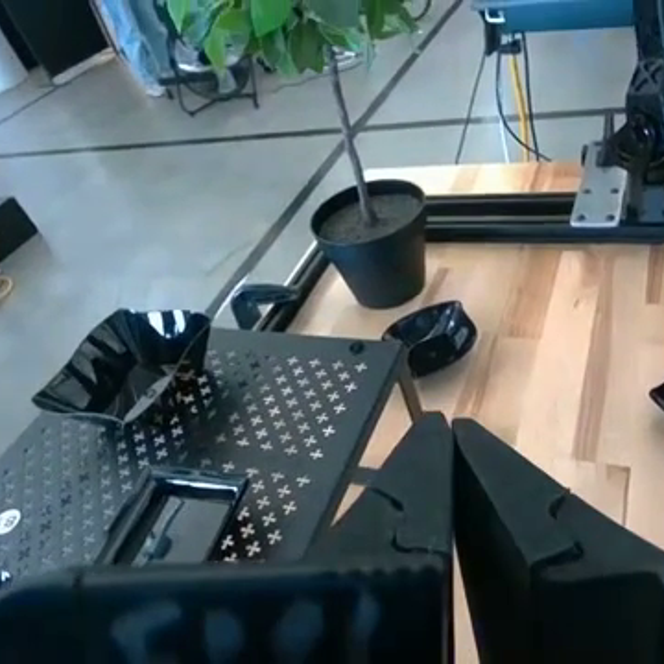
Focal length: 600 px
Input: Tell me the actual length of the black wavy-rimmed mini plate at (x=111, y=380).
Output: About 9.6 centimeters.
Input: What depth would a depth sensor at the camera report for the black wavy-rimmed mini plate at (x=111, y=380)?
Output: About 36.6 centimeters.
